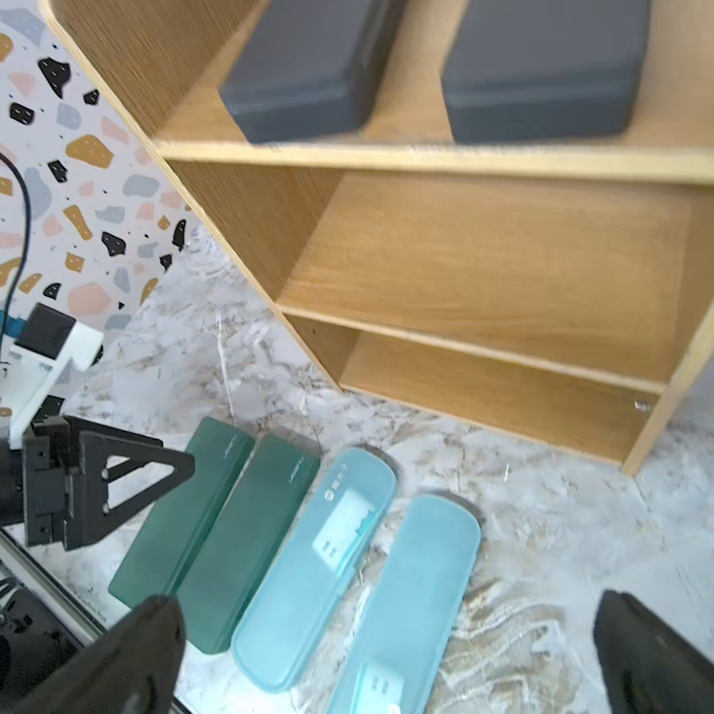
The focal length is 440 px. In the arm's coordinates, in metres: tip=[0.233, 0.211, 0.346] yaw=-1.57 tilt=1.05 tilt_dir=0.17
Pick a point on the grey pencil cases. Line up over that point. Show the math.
Grey pencil cases: at (316, 50)
Spot straight below the gripper: (509, 652)
Offset right in the picture: about -0.031 m
Offset up in the picture: about 0.209 m
Picture right, in the arm's axes = (cos(yaw), sin(yaw)) = (cos(-1.57), sin(-1.57)) = (0.001, -1.000)
Picture up, in the arm's axes = (-sin(yaw), cos(yaw)) = (1.000, 0.001)
Move = offset right * picture right + offset up * picture up = -0.031 * (0.001, -1.000) + 0.209 * (1.000, 0.001) = (0.209, 0.031) m
Target = tip + move = (0.233, 0.211) + (0.209, 0.031) = (0.442, 0.242) m
Distance to move = sqrt(0.209^2 + 0.031^2) = 0.211 m
Lined up to begin with (within 0.02 m)? 0.211 >= 0.02, so no
